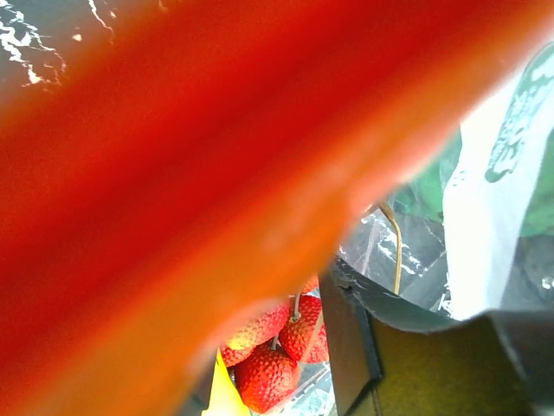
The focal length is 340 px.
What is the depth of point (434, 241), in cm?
28.9
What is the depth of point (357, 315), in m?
0.082
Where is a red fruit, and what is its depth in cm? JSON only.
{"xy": [295, 335], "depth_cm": 23.9}
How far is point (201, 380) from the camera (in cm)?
10.9
